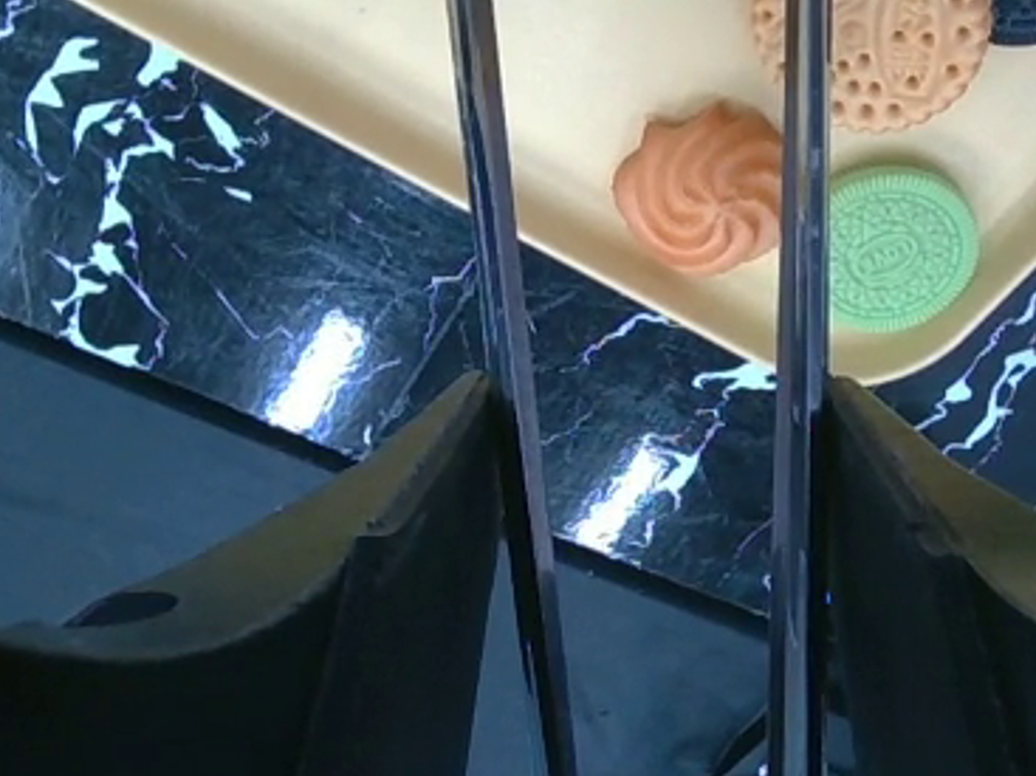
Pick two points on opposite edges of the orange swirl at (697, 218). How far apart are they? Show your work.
Real span ≈ 3.8 cm
Edges: (697, 114), (697, 275)
Apparent span = 275 - 114 = 161 px
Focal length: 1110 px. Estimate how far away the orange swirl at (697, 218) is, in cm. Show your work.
Depth = focal length * real span / apparent span = 1110 * 3.8 / 161 = 26.2 cm
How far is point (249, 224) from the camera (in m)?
0.263
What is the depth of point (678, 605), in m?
0.340
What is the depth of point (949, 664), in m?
0.078
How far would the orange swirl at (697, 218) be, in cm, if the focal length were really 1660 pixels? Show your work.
Depth = focal length * real span / apparent span = 1660 * 3.8 / 161 = 39.2 cm
